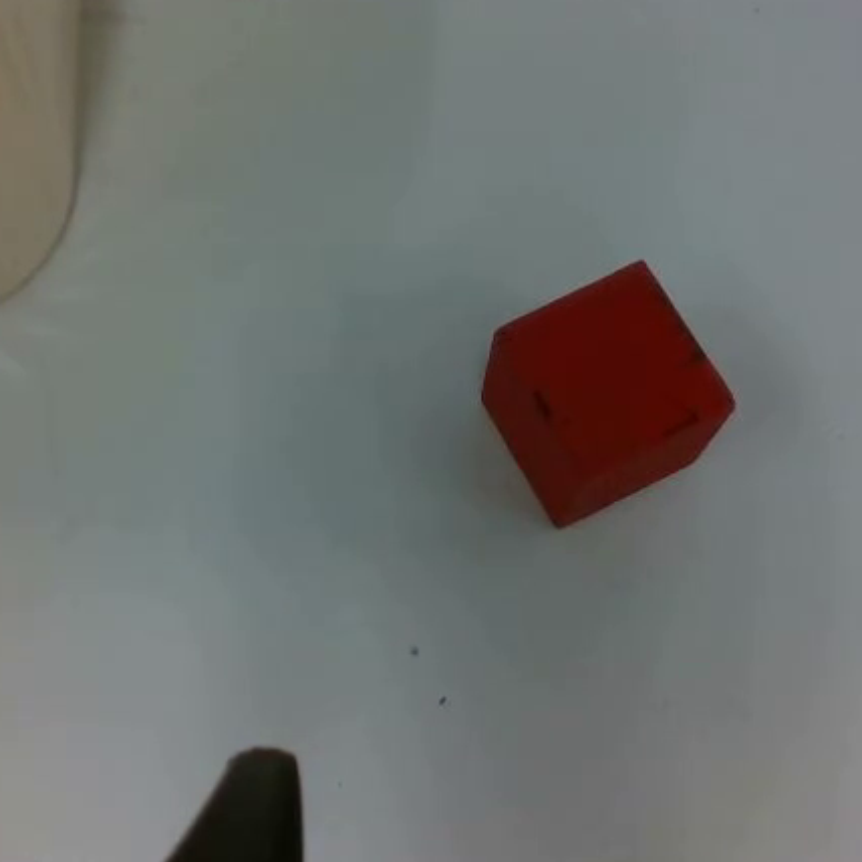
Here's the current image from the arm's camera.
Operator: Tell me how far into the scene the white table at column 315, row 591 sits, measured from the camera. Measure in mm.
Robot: About 374 millimetres from the camera.
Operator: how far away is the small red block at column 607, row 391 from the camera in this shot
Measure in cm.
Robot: 33.7 centimetres from the camera.
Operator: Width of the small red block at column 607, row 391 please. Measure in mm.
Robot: About 67 millimetres across.
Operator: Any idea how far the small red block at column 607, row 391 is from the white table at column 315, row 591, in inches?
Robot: approx 4.2 inches
